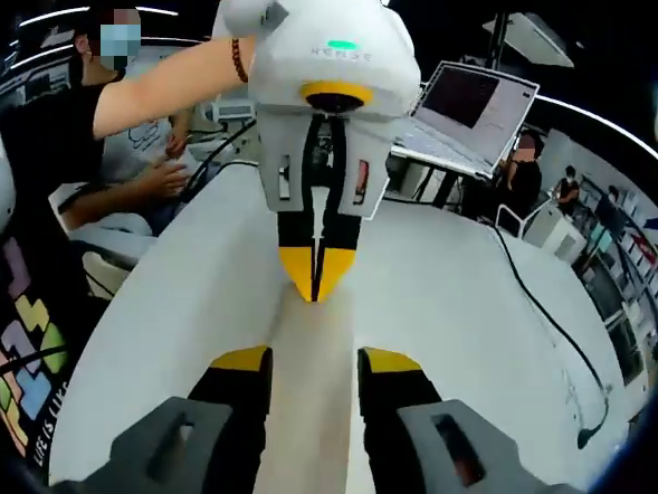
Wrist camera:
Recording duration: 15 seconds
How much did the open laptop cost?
Can't tell from the photo.
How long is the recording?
15 seconds
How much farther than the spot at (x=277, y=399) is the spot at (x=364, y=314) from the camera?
0.079 meters
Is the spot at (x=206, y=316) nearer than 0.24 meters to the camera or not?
Yes
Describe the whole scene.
A wrist-style camera looks over a white table in a busy indoor workspace, with its own gripper's yellow-tipped jaws open at the bottom. Someone's arm reaches toward a second white and grey gripper, whose yellow tips are closed at the end of a long pale strip. Other people, a laptop and cables are around the table.
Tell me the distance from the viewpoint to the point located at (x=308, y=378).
0.156 meters
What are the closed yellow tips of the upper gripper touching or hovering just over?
They are at the far end of the long pale strip on the white table.
